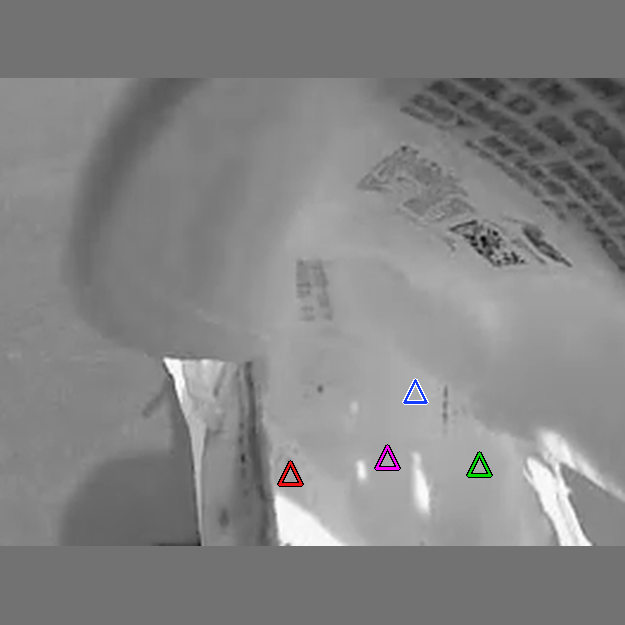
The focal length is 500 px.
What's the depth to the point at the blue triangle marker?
roughly 163 millimetres

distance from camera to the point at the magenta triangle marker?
roughly 157 millimetres

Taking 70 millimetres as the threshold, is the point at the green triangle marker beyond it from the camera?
yes

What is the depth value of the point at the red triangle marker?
roughly 149 millimetres

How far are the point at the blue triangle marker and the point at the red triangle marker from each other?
roughly 50 millimetres

